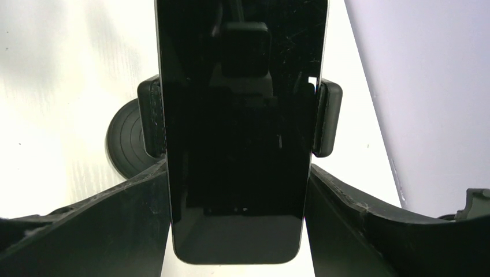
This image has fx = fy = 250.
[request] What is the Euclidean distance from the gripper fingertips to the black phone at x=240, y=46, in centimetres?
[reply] 7.3cm
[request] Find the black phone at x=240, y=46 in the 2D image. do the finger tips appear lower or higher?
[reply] lower
